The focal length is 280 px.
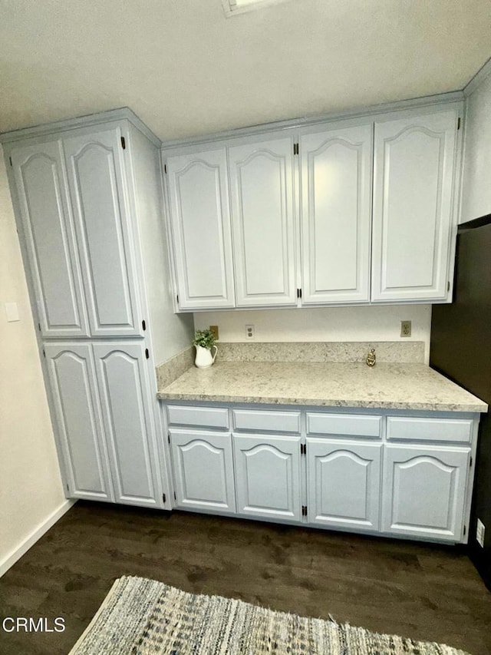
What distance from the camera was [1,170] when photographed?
162 cm

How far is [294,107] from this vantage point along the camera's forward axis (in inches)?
59.9

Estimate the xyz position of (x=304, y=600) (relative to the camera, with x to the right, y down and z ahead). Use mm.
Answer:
(284, 1299, 1328)

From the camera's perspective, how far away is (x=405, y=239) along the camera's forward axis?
1.61m

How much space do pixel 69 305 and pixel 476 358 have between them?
227 centimetres

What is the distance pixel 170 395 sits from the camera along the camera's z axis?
1673 millimetres

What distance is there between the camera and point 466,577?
1392 millimetres

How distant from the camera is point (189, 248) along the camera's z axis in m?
1.85

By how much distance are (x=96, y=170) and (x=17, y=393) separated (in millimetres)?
1386

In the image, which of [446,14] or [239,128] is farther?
[239,128]

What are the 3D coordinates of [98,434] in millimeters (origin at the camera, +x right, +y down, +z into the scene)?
(-955, 693, 1811)

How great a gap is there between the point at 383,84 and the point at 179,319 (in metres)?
1.76

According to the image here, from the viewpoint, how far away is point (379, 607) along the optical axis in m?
1.28

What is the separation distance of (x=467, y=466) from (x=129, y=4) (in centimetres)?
238

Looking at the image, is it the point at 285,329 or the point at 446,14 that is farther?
the point at 285,329

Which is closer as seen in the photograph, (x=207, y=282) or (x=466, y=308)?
(x=466, y=308)

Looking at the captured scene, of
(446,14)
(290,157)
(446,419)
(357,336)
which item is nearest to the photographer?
(446,14)

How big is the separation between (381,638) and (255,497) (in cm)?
78

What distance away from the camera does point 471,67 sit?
128cm

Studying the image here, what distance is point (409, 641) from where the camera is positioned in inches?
45.1

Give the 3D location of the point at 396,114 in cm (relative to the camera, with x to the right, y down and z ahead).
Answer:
(82, -116, 152)

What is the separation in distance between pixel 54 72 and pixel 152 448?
194 centimetres

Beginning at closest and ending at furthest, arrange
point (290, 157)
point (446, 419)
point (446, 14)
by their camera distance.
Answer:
point (446, 14) < point (446, 419) < point (290, 157)
